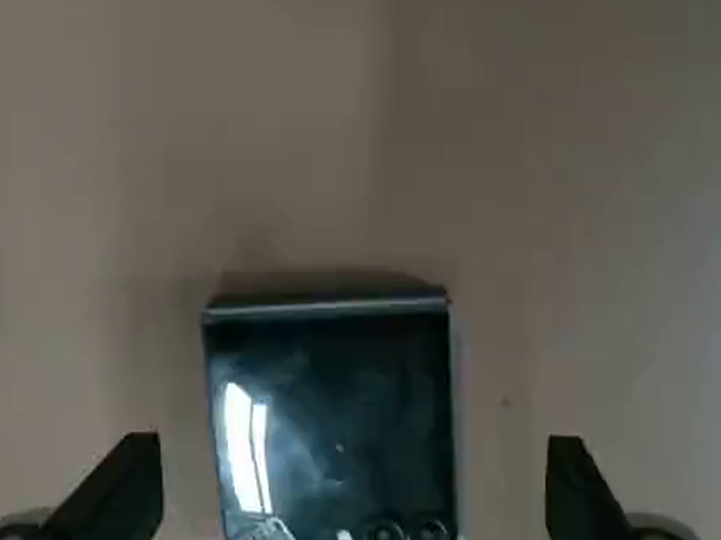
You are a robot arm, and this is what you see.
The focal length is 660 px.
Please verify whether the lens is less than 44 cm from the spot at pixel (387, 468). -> Yes
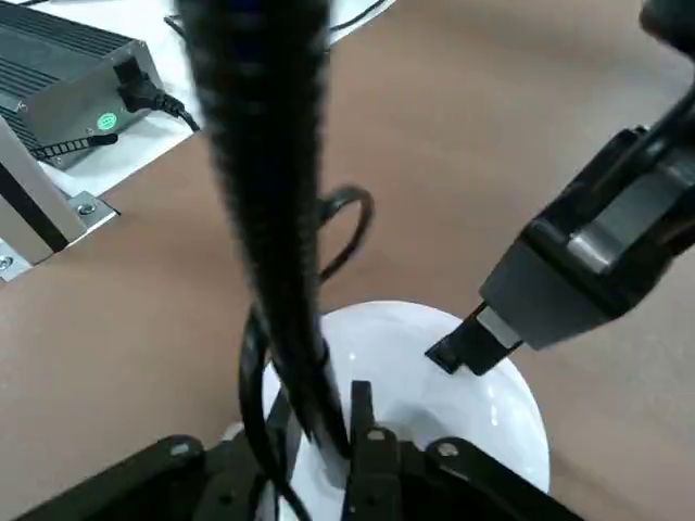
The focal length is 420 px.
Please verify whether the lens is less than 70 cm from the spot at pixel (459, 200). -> Yes
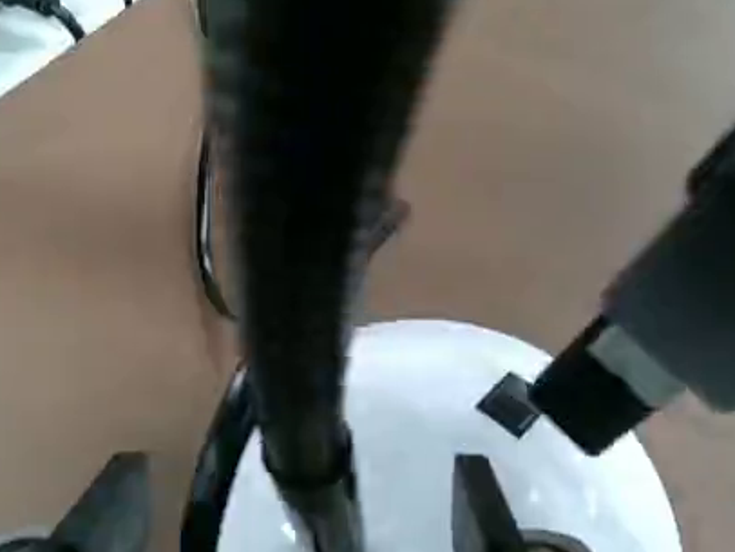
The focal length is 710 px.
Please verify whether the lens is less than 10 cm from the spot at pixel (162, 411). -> No
